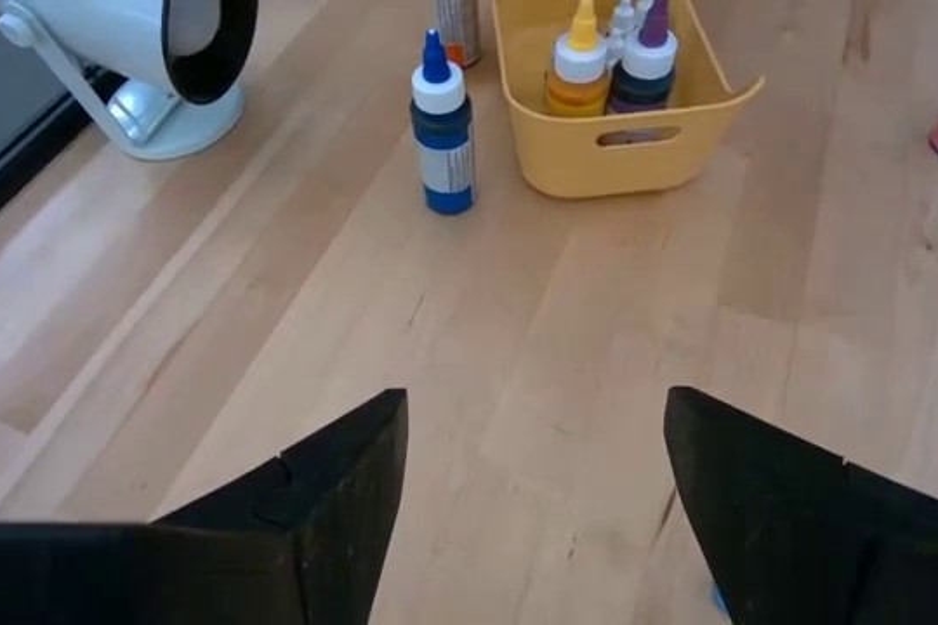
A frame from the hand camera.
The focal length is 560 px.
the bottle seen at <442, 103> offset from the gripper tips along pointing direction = 22.0 centimeters
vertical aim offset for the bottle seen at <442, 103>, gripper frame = up by 6.1 centimeters
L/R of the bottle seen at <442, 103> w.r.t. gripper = left
